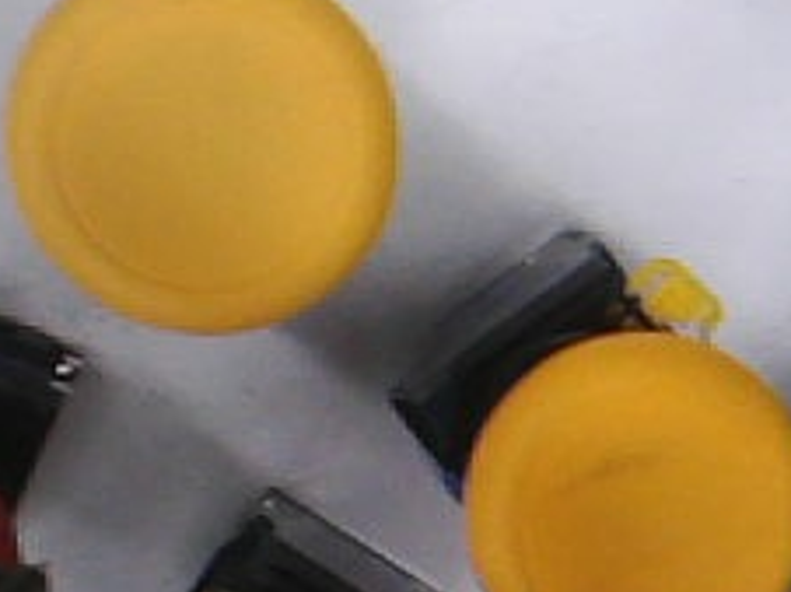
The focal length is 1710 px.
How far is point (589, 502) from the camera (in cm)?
18.3
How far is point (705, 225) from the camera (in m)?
0.259
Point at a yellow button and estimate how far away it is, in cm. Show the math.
Location: (204, 148)
Edges: (8, 140), (397, 140)
Size in pixels = 397 - 8 = 389 px
True size ~ 3.8 cm
Depth = focal length * true size / size in pixels = 1710 * 3.8 / 389 = 16.7 cm
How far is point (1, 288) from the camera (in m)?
0.243
